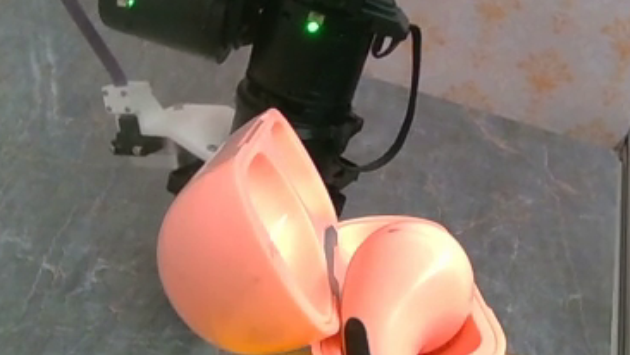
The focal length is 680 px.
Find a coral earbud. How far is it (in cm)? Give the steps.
Position in the image: (408, 274)
Opposite edges: (341, 294), (472, 294)
Apparent span = 472 - 341 = 131 px
Real span: about 1.5 cm
Depth = focal length * real span / apparent span = 680 * 1.5 / 131 = 7.8 cm
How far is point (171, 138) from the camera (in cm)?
37.8
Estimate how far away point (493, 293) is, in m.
0.479
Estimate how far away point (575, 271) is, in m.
0.513
